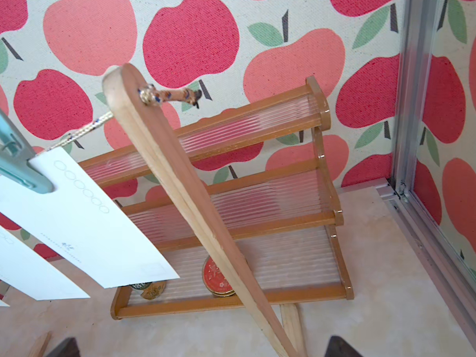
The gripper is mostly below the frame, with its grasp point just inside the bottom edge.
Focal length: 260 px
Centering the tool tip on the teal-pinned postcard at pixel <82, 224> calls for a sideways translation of 9 centimeters left.
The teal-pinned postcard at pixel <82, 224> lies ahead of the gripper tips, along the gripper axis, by 11 centimeters.
